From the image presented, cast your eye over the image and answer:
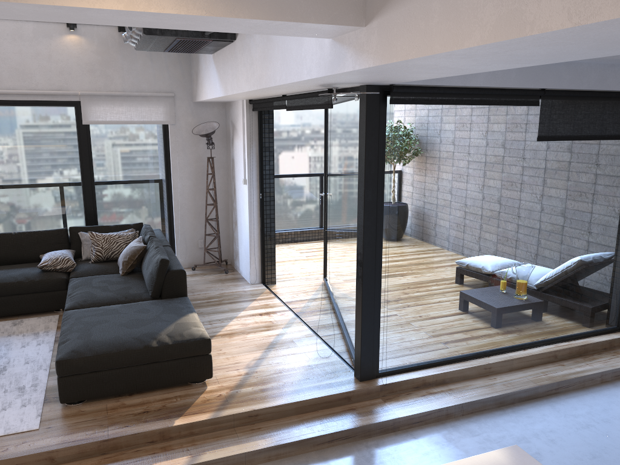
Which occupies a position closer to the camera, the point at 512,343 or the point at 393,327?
the point at 393,327

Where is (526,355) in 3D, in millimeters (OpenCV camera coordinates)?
(1730, 914, 4290)

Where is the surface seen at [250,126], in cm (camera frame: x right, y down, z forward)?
(-64, -124, 580)

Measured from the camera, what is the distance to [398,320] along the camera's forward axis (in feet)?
12.8

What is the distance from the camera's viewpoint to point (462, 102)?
361 centimetres

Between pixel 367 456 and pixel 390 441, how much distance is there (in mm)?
240

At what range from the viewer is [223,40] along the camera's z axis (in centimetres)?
436

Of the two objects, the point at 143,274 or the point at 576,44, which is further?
the point at 143,274

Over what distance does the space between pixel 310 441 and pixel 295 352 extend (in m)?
1.05

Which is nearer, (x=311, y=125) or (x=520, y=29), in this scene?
(x=520, y=29)

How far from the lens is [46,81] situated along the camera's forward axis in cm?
587

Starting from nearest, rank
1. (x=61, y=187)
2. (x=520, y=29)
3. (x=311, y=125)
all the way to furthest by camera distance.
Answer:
(x=520, y=29)
(x=61, y=187)
(x=311, y=125)

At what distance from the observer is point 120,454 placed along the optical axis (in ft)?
10.4

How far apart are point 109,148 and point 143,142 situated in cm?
39

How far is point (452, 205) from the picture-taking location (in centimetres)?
388

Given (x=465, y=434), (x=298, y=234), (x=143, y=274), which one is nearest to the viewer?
(x=465, y=434)

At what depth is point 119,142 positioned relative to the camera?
250 inches

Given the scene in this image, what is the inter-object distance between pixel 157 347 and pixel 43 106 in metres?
3.77

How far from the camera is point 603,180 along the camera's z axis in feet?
14.3

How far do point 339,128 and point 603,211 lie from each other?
232 centimetres

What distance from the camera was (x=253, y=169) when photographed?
5.90 meters

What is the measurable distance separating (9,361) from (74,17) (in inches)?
121

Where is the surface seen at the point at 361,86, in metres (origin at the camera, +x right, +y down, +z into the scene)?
(0.33, -1.00, 3.47)
